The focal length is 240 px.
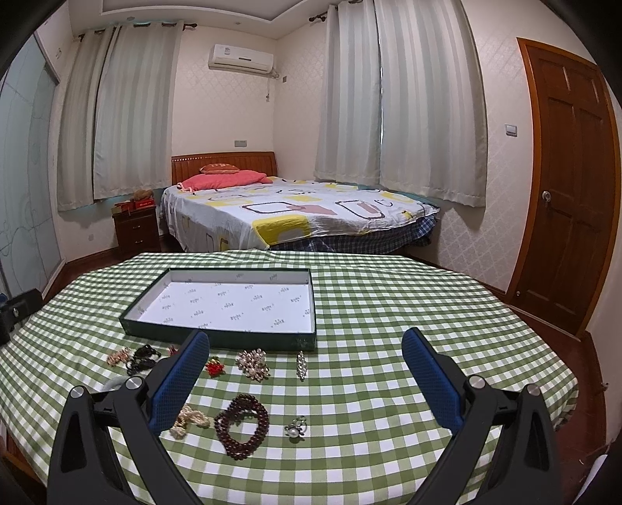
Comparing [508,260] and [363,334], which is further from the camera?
[508,260]

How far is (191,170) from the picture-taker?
7.601ft

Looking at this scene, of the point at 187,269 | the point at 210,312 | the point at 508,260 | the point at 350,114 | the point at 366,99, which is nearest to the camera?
the point at 210,312

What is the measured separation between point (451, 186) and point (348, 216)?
96.4 cm

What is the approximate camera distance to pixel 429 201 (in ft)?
5.199

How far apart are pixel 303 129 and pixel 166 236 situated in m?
1.968

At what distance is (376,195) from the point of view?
5.212ft

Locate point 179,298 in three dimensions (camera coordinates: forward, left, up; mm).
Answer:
(441, 255, -66)

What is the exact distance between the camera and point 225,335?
31.1 centimetres

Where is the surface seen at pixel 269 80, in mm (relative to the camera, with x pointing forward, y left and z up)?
(2493, 452, 2538)

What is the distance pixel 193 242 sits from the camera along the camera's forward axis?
4.378ft

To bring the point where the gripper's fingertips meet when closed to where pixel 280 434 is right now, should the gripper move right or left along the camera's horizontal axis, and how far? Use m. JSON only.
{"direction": "left", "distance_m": 0.024}

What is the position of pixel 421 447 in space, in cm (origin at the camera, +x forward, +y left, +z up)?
(17.3, -12.5, -19.1)

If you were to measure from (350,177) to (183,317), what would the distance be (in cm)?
196.9

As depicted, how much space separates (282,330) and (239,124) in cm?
297.4

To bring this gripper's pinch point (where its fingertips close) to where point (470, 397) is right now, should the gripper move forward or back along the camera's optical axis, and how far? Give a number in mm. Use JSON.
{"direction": "back", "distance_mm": 71}

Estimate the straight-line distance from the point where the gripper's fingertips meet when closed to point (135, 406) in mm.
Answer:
95

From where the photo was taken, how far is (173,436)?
181 millimetres

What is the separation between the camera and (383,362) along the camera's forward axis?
303 millimetres

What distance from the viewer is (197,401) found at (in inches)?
9.17

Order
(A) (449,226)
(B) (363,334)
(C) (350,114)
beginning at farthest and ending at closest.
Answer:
(C) (350,114)
(A) (449,226)
(B) (363,334)

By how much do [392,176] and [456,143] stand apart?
0.621 m

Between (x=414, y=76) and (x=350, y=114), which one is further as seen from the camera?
(x=350, y=114)

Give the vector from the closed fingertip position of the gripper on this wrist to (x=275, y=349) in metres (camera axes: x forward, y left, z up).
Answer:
(0.195, 0.041, -0.082)

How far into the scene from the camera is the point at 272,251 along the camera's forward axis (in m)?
0.728

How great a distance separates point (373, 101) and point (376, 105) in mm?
40

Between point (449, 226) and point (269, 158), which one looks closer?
point (449, 226)
